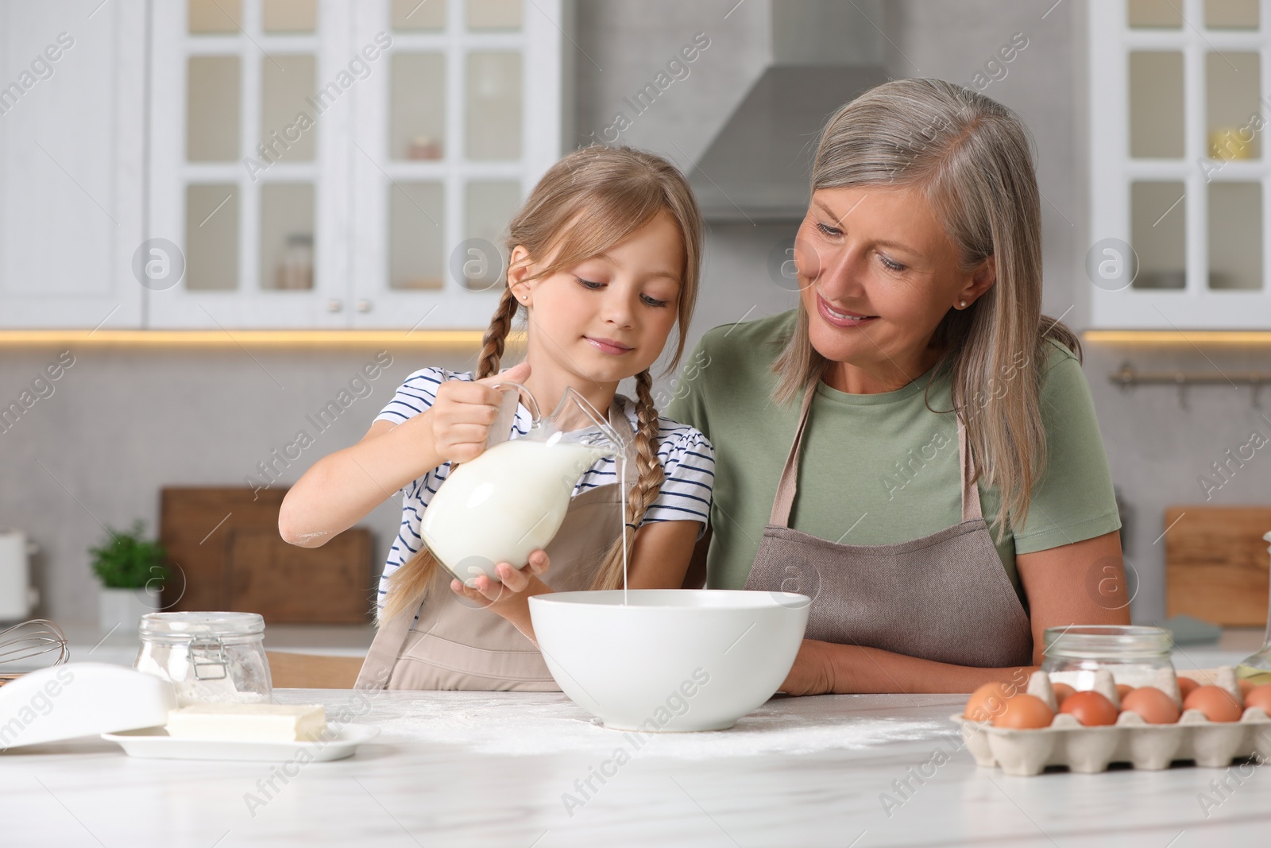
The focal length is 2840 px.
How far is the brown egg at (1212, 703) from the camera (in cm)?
208.6
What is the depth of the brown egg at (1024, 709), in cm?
206.5
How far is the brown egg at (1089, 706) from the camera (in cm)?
207.4
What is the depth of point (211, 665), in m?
2.19
